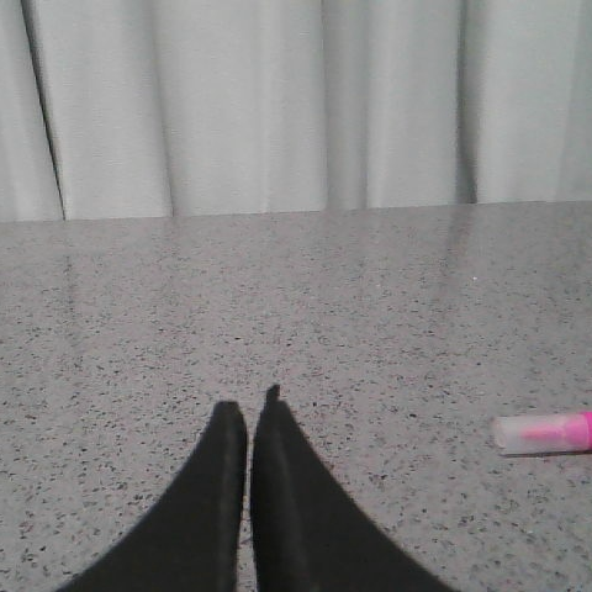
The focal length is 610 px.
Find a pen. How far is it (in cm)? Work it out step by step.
Location: (571, 432)
Edge pixels: (568, 413), (570, 453)
Size in the image = √((570 - 568)² + (453 - 413)²) = 40 px
True size ≈ 1.6 cm
Distance from the camera = focal length · true size / size in the image = 610 · 1.6 / 40 = 24.4 cm
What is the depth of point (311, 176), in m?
0.610
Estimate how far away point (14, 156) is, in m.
0.588
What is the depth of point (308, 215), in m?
0.603
